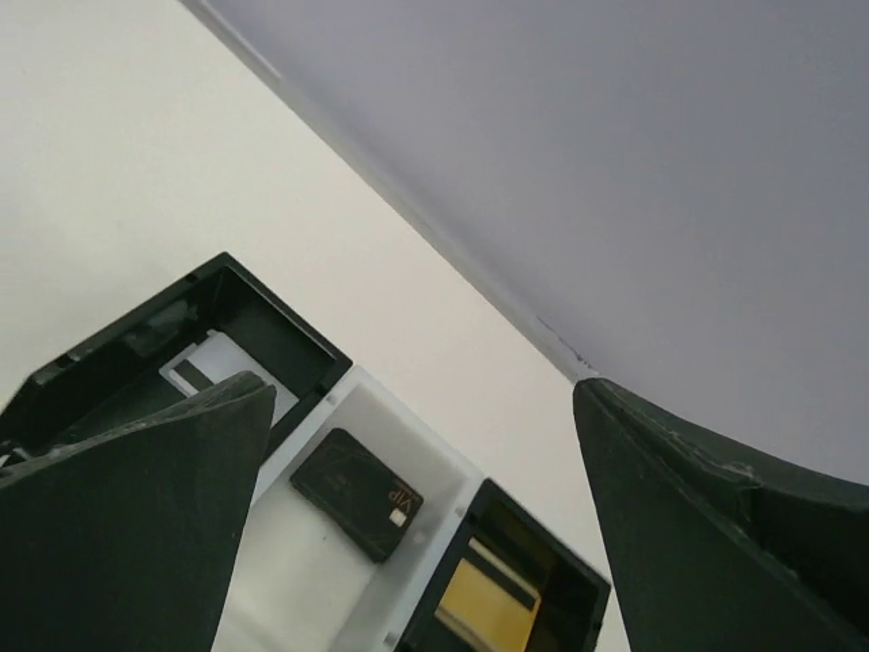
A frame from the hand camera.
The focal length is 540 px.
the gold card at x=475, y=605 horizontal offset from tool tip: Right: 3.5 cm
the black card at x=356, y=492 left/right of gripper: Left
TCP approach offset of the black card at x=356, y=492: 7.3 cm
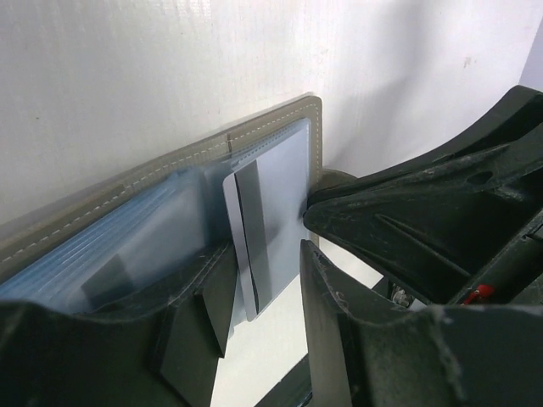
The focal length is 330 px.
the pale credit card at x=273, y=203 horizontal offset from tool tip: Right: 0.4 cm
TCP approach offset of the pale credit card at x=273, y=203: 1.7 cm
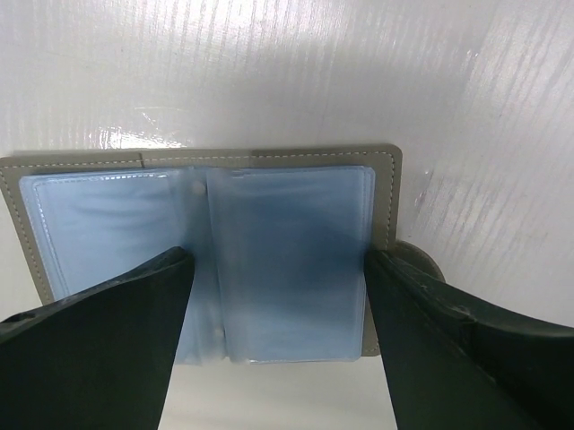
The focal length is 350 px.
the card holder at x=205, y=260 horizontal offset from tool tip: Left: 3.1 cm
